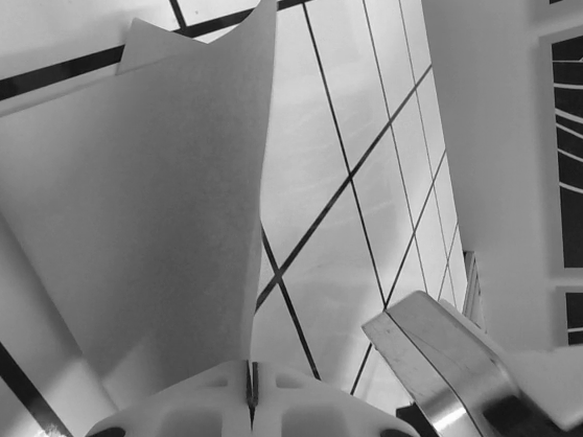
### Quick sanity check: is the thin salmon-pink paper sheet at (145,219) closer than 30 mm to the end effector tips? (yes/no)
no

